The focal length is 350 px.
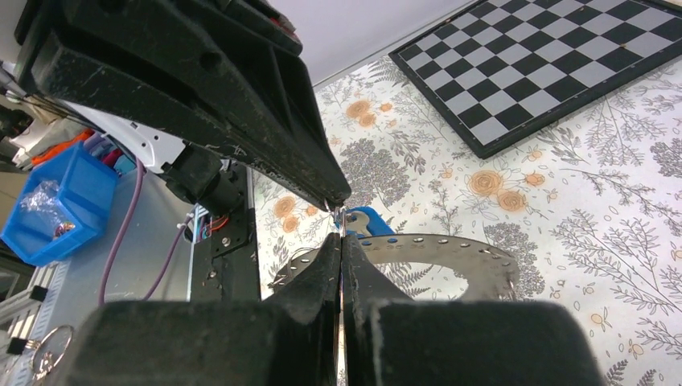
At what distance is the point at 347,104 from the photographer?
64.5 centimetres

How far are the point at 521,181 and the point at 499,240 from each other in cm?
8.3

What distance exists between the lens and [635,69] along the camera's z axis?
16.41 inches

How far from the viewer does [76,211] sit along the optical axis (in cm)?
69.2

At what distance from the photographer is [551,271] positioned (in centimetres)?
35.0

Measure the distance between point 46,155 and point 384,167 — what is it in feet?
2.98

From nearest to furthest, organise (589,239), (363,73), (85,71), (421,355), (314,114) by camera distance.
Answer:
(421,355) < (85,71) < (314,114) < (589,239) < (363,73)

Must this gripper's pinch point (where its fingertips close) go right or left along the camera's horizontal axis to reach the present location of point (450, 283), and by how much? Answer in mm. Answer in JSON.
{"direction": "right", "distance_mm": 119}

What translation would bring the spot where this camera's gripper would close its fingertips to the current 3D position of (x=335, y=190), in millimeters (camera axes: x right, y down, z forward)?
(-3, -21, 10)

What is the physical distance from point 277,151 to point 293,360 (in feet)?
0.38

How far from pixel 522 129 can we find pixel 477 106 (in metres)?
0.08

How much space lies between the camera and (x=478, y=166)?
1.490 ft

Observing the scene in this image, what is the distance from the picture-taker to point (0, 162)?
1148mm

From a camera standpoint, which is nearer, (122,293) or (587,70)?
(587,70)

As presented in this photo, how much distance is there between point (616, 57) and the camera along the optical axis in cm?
43.6

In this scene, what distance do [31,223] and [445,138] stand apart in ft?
2.84

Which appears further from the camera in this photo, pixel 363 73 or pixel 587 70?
pixel 363 73

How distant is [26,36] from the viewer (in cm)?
11.5

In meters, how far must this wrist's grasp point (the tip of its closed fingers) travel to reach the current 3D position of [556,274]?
0.30

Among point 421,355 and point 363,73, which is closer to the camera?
point 421,355

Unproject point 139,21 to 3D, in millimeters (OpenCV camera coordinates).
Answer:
(-66, -57, 111)

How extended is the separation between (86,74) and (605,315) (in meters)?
0.41

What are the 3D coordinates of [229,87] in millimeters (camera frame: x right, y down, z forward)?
(-44, -42, 132)

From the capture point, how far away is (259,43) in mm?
157

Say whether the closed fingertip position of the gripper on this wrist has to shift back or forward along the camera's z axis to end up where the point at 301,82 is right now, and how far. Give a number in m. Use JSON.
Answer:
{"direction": "forward", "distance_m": 0.031}

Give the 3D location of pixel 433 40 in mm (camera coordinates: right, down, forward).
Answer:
(157, -277, 613)

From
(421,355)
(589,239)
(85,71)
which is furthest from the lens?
(589,239)
